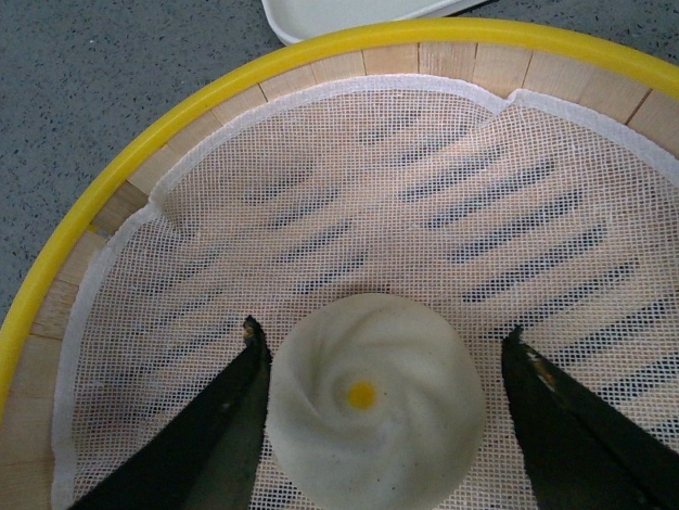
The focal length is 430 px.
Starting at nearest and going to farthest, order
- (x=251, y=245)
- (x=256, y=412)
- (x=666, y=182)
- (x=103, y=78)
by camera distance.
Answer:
(x=256, y=412) → (x=666, y=182) → (x=251, y=245) → (x=103, y=78)

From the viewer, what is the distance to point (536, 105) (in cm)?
13.4

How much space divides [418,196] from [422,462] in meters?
0.09

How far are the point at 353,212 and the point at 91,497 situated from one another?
11.2cm

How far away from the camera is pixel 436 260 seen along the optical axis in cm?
14.0

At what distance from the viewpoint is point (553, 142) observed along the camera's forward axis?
13.8cm

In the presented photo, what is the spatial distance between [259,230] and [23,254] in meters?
0.14

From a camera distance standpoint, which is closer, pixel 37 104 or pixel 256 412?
pixel 256 412

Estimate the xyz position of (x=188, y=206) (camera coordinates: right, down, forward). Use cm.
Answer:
(-5.3, -1.7, 15.3)

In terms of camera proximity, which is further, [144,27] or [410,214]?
[144,27]

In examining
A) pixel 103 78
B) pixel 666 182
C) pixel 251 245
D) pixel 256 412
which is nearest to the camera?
pixel 256 412

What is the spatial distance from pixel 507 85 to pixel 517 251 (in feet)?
0.17

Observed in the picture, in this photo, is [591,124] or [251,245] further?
[251,245]

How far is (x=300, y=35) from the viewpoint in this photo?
0.704ft

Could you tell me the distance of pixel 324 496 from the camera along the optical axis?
0.10 metres

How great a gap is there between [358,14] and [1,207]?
0.21m

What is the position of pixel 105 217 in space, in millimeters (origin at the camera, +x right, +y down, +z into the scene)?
(-73, -12, 135)

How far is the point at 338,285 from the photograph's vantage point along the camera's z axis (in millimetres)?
143

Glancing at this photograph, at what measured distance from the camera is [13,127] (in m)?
0.24

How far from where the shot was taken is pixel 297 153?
0.15m

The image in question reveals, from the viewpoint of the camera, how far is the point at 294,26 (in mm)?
218

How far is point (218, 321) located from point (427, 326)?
75 millimetres

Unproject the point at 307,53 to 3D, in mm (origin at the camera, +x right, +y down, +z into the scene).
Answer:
(-10, -62, 134)
